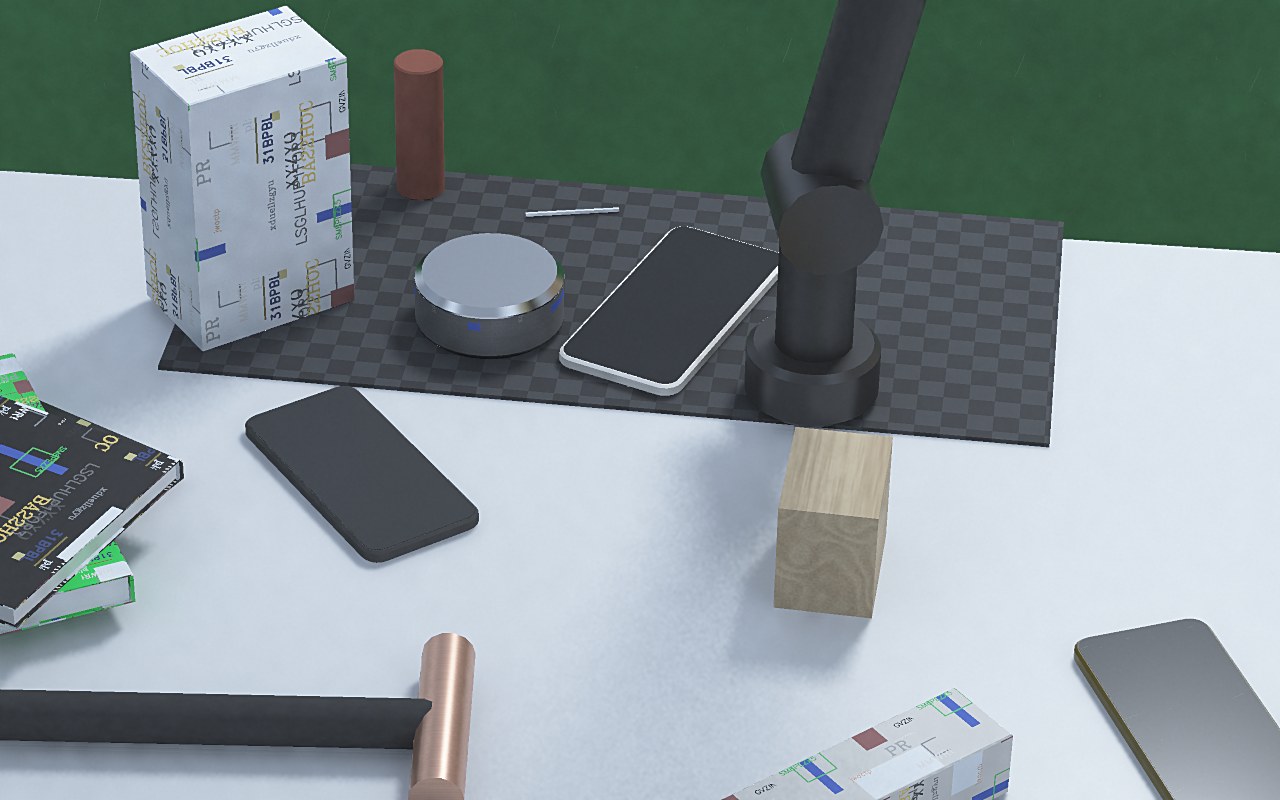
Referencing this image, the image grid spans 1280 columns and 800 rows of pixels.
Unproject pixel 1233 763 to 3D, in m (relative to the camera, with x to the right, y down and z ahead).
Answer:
(0.290, 0.178, 1.842)

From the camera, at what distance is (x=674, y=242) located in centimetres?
221.1

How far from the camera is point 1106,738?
1.868 metres

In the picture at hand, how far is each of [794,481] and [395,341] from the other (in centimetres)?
30.9

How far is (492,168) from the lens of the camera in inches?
105.05

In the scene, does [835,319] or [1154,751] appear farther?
[835,319]

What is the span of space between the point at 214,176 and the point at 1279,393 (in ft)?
1.990

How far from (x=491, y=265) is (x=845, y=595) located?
0.329m

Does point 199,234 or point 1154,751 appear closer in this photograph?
point 1154,751

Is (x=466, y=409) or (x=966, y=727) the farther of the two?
(x=466, y=409)

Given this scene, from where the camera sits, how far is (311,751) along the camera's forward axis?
185.0 centimetres

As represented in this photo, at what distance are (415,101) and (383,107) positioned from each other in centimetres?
43.3

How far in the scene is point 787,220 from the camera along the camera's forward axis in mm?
1998

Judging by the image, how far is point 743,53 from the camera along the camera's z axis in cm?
259.6

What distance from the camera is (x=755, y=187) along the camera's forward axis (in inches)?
104.61

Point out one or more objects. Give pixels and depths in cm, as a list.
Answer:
- block (832, 522): 191.2 cm

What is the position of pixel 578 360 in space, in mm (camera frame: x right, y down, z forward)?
(-34, -22, 2111)

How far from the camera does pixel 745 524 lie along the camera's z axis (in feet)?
6.584
